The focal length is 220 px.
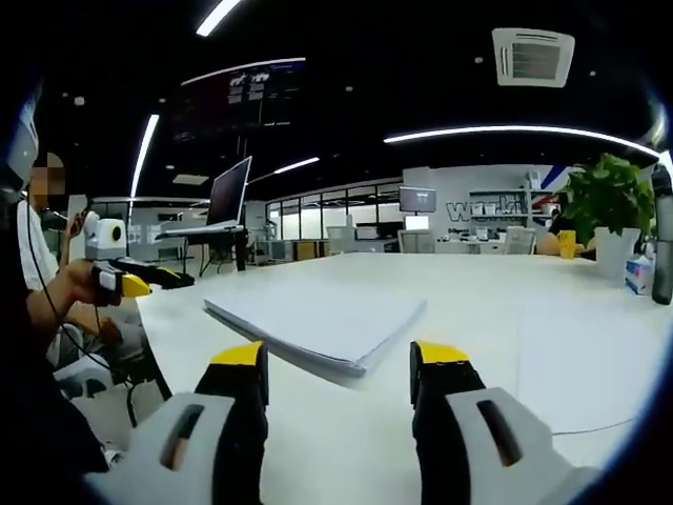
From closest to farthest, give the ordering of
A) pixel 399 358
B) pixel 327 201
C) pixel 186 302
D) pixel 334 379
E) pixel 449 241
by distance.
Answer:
pixel 334 379 → pixel 399 358 → pixel 186 302 → pixel 449 241 → pixel 327 201

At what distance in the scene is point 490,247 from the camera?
226.3 centimetres

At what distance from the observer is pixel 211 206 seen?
83.8cm

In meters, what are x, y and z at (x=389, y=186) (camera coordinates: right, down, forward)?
(1.319, -1.589, 5.351)

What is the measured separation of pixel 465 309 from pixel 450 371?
0.259 m

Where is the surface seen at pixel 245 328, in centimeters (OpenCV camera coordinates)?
(-11.0, 9.5, 23.7)

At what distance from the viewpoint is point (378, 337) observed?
0.186 meters

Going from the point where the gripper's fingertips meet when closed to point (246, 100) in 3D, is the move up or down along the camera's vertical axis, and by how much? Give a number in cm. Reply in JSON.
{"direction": "up", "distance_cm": 63.4}

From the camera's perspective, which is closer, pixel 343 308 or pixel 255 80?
pixel 343 308

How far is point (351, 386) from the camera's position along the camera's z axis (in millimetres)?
144

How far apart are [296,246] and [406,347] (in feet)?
18.968

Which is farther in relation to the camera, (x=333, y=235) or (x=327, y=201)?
(x=327, y=201)

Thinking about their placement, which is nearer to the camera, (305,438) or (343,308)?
(305,438)

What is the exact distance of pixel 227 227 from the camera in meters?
0.614

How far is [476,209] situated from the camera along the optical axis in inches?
165.74

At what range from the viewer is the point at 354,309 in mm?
274

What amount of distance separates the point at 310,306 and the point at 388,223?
525.3 centimetres

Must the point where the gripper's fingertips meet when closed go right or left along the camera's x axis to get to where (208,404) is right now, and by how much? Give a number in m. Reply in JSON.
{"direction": "left", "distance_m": 0.053}

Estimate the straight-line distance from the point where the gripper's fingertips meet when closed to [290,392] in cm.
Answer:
6.8

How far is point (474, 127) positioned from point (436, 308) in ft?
12.389

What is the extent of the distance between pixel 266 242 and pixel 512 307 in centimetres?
580.7

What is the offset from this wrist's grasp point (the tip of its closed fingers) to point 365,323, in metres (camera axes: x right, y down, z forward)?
(0.018, 0.022, 0.095)

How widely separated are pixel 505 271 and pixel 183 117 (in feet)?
4.310

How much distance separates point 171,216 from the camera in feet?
15.971

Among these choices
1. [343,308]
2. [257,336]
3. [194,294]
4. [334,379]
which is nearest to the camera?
[334,379]

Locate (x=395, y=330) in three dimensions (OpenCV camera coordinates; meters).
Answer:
(0.056, 0.079, 0.198)

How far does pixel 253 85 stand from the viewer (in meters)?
0.652
